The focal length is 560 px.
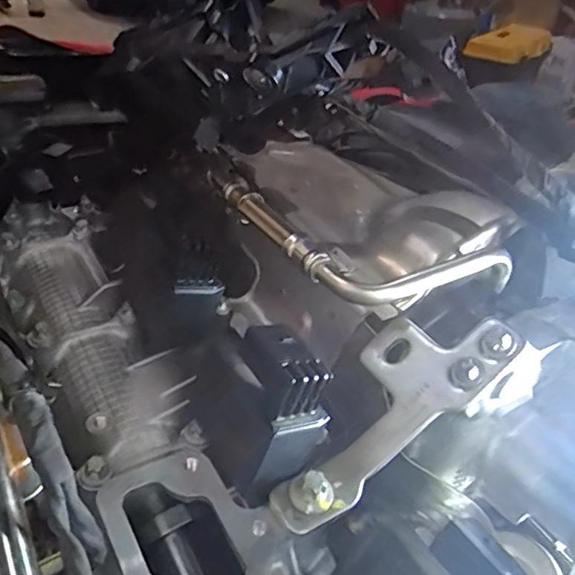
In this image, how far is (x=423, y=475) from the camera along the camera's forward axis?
240mm

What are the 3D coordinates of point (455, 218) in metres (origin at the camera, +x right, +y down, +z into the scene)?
(0.093, -0.038, 0.313)

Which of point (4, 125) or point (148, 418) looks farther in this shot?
point (4, 125)

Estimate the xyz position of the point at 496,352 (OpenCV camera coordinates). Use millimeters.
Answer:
(84, 26, 225)

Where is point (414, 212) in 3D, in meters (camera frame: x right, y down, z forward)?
(0.074, -0.044, 0.326)

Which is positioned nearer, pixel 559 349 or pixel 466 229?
pixel 559 349

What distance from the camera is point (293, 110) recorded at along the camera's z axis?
13.95 inches

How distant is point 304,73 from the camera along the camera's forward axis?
28.4cm

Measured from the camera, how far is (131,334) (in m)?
0.305

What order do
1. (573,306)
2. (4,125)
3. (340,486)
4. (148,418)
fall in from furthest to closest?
(4,125) → (573,306) → (148,418) → (340,486)

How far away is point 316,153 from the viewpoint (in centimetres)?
36.2

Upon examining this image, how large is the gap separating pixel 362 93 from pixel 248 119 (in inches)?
3.85

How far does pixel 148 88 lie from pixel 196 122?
0.033 metres

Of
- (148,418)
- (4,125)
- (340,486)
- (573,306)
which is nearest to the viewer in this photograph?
(340,486)

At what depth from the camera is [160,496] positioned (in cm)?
25.1

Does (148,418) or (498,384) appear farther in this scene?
(148,418)

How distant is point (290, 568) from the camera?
212 millimetres

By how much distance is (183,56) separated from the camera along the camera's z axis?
27.7cm

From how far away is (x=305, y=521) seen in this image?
8.20 inches

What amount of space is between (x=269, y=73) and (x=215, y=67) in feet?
0.104

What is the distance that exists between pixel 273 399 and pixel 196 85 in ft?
0.579

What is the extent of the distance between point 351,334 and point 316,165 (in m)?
0.131

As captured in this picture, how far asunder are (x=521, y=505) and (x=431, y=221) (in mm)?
156
